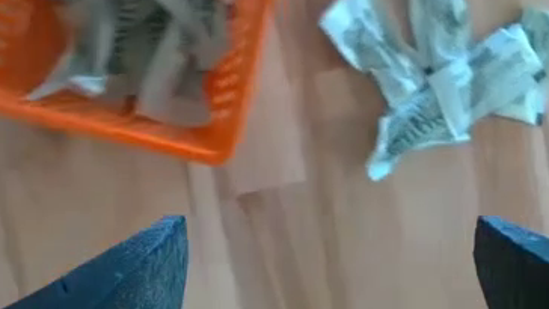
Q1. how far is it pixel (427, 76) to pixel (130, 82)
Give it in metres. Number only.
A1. 0.142

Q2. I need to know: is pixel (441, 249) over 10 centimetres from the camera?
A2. Yes.

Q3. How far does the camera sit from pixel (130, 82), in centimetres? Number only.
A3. 21.6

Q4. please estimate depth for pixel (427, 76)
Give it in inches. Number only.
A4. 9.5

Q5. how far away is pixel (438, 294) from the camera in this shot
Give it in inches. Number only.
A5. 9.8

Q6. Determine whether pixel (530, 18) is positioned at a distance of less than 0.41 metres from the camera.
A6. Yes.

